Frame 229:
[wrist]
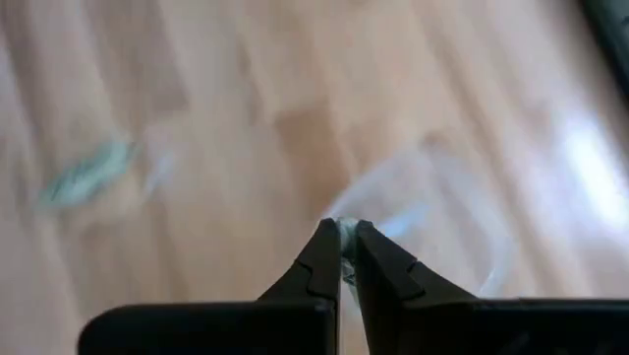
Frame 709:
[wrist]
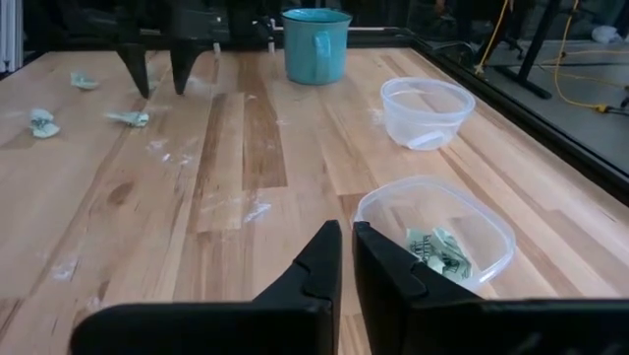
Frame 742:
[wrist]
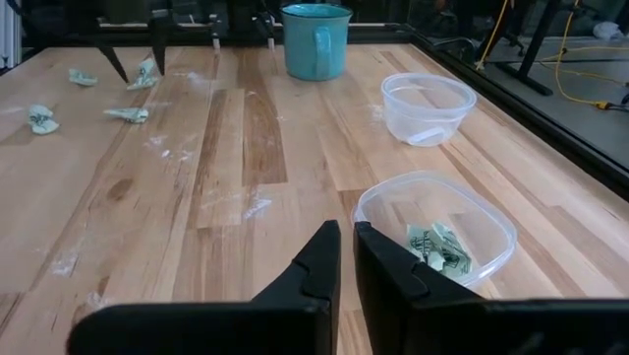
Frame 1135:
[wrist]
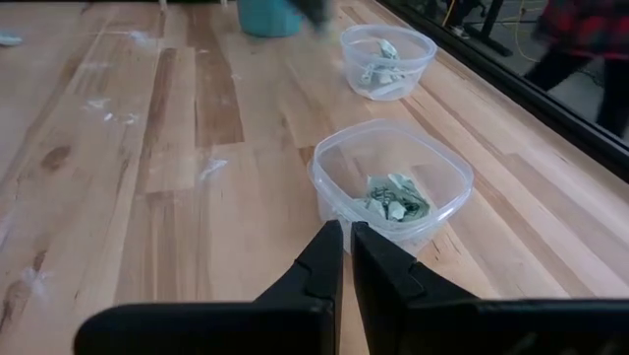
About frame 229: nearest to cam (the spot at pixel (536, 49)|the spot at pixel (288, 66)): the spot at pixel (288, 66)
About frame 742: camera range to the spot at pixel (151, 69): 514 millimetres
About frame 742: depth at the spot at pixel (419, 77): 399 millimetres
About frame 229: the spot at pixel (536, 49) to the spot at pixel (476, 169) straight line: 122 millimetres
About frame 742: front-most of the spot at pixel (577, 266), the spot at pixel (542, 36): the spot at pixel (577, 266)
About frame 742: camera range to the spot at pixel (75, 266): 224 millimetres
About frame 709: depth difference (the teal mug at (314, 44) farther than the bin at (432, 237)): 244 millimetres
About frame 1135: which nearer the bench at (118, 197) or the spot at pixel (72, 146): the bench at (118, 197)
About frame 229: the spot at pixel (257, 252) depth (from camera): 187 millimetres
